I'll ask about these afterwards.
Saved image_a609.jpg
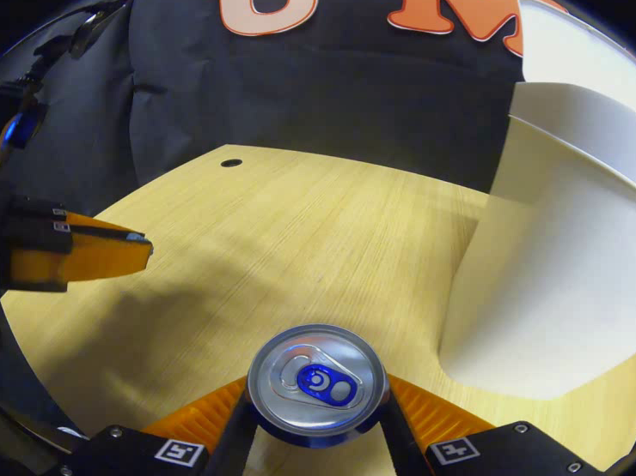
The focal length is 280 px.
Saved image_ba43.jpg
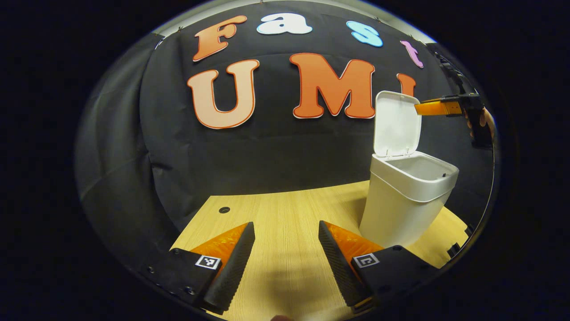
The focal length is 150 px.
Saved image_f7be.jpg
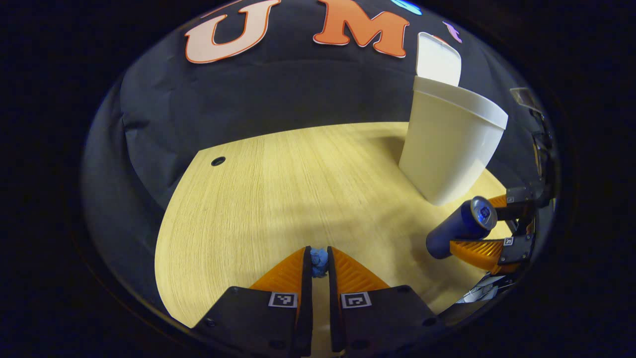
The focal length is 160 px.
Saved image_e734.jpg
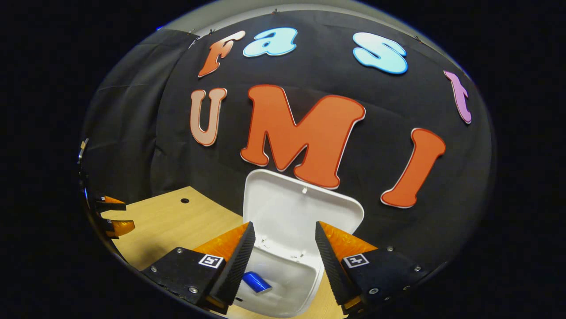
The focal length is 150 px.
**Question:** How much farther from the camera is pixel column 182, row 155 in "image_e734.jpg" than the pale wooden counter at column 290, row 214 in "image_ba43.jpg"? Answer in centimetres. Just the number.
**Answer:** 15.6

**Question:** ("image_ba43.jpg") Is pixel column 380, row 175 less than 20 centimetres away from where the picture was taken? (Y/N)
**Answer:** N.

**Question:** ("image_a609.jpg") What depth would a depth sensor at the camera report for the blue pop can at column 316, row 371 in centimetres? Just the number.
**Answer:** 11.1

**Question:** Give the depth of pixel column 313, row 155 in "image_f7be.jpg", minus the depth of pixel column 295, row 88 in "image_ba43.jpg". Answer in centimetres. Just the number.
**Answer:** 11.0

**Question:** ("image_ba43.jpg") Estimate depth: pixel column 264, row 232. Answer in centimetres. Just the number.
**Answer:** 46.0

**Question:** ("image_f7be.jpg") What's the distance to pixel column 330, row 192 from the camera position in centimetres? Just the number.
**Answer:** 44.8

